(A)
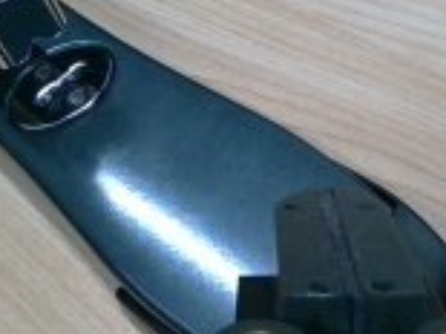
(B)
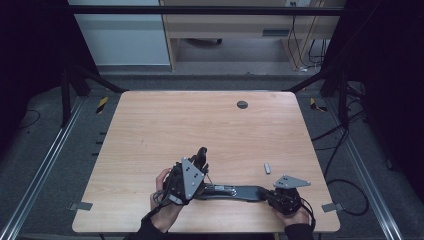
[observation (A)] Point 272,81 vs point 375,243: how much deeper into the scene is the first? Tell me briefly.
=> My estimate is 81 millimetres.
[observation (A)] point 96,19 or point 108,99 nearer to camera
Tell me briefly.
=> Point 108,99 is nearer.
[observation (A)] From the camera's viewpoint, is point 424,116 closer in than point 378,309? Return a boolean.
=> false
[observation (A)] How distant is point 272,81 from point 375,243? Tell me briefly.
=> Looks like 88 millimetres.
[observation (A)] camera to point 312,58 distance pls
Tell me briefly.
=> Close to 164 millimetres.
